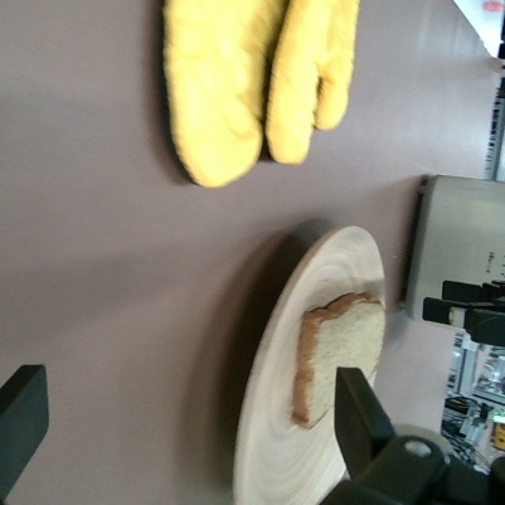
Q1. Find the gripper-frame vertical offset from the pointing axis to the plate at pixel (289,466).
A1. According to the wrist camera, the plate sits relative to the claw's center line at 20.6 centimeters down.

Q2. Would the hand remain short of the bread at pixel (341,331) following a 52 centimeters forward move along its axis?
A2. no

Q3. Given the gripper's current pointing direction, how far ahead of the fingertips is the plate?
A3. The axial distance from the jaws to the plate is 28.0 centimeters.

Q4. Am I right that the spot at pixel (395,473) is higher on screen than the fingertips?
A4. No.

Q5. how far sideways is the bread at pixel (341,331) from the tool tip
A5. The lateral move that lines the hand up with the bread at pixel (341,331) is 12.0 centimeters to the right.

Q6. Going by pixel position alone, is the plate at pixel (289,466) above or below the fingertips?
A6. The plate at pixel (289,466) appears below the fingertips in the frame.

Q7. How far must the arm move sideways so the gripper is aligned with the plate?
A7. To be in line with the plate, the fingertips should slide 7.4 centimeters to the right.

